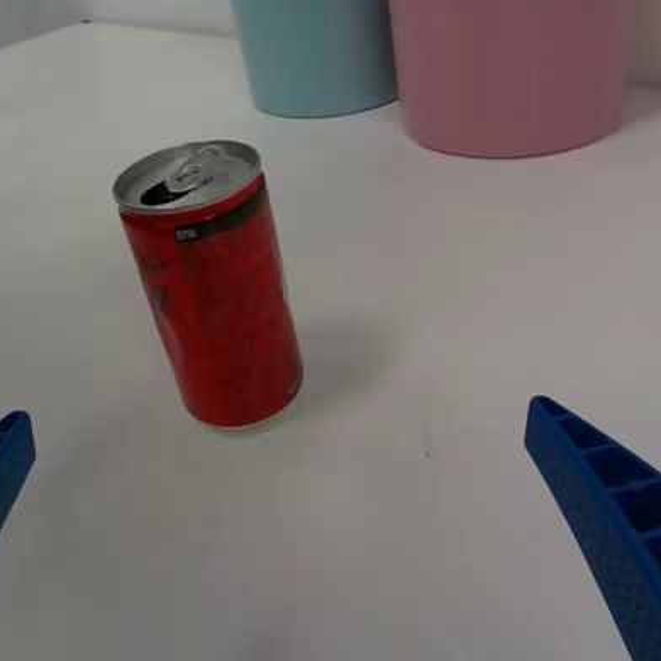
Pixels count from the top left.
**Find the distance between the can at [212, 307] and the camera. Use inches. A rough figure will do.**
Somewhere near 9 in.

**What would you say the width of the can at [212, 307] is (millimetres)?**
Probably around 49 mm.

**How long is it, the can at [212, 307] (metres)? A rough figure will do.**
I'd say 0.11 m.

